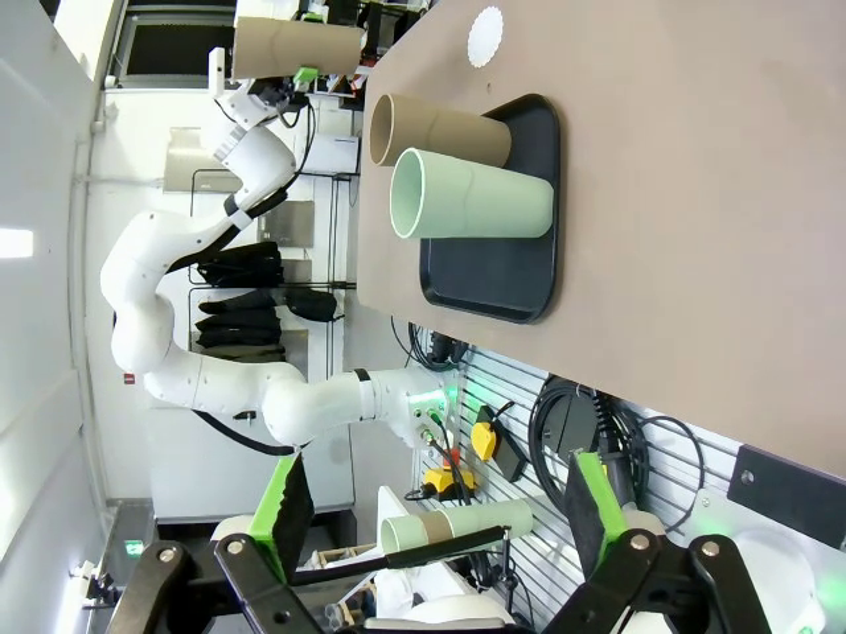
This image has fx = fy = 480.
Range to the mint cup at (444, 197)?
A) 419 mm
B) 908 mm
A
Measure the straight-line distance from the tan cup at (406, 122) to the black tray at (500, 278).
A) 320 mm
B) 222 mm
B
Not the length, the width: how wide is the mint cup at (444, 197)?
A) 139 mm
B) 38 mm
C) 73 mm
C
Can you tell me whether the tan cup at (406, 122) or the black tray is closer to the camera?
A) the black tray
B) the tan cup
B
